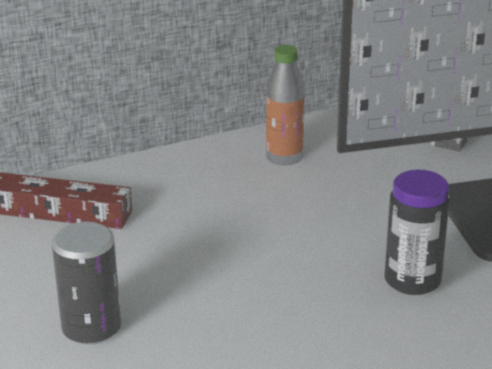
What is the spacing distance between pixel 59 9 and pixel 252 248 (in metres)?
0.552

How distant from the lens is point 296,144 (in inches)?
62.21

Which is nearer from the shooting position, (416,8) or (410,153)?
(416,8)

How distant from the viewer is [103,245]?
1.221 metres

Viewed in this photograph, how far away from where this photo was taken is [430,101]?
1.352m

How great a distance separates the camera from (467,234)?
4.702 feet

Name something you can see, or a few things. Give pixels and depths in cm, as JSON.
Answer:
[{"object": "can", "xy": [87, 282], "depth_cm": 122.6}, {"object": "bottle", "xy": [284, 108], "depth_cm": 154.6}]

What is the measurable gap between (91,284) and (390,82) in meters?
0.405

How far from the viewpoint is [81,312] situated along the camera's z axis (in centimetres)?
124.7

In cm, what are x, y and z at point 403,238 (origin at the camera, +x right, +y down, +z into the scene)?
(17.5, 6.0, 130.4)

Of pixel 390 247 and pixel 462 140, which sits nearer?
pixel 390 247

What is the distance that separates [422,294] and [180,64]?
27.74 inches

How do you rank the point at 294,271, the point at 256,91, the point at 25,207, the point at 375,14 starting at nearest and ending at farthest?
the point at 375,14
the point at 294,271
the point at 25,207
the point at 256,91

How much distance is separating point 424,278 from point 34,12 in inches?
29.66

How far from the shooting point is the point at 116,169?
1.586 meters

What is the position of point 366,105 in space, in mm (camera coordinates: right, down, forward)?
(137, -90, 1335)

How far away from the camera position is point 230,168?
158.6 cm

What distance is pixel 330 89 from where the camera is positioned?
203.7cm
